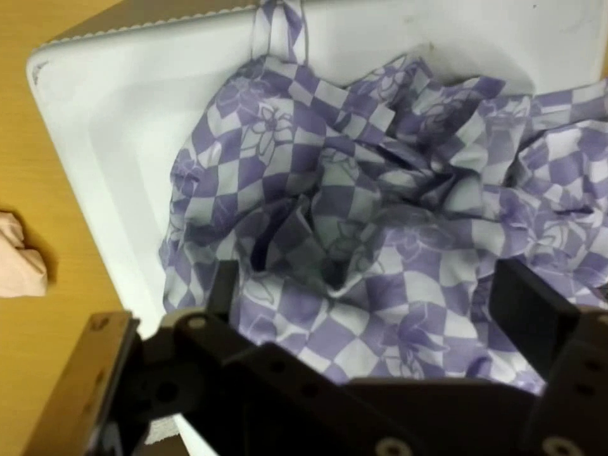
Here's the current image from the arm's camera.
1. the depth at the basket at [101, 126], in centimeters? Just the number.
23.7
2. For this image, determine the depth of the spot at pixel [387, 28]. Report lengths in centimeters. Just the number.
20.6
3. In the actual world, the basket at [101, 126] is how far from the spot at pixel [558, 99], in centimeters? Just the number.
21.9
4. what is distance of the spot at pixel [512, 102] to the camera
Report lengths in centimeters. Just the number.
21.0
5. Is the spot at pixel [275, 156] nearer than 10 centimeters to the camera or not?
no
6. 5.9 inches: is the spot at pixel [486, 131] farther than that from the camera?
yes
